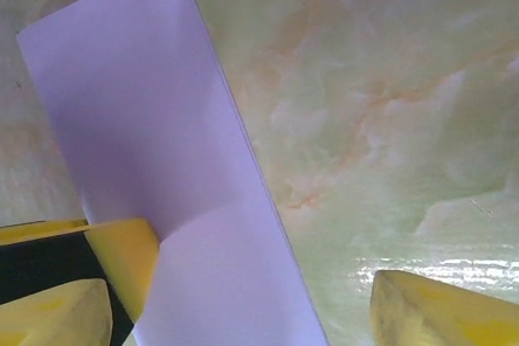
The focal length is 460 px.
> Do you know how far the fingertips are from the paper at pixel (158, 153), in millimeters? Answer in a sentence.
The paper at pixel (158, 153) lies roughly 98 millimeters from the fingertips.
